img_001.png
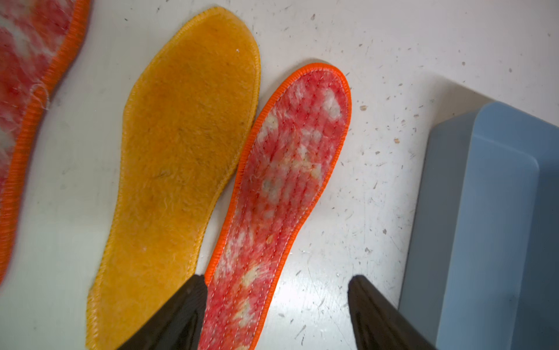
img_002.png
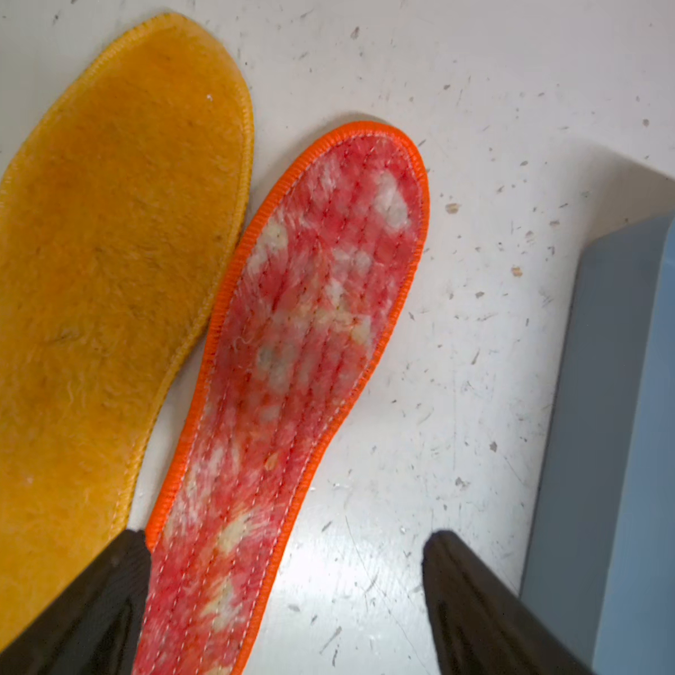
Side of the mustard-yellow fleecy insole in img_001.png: left.
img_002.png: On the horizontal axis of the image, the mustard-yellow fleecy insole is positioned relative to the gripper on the left.
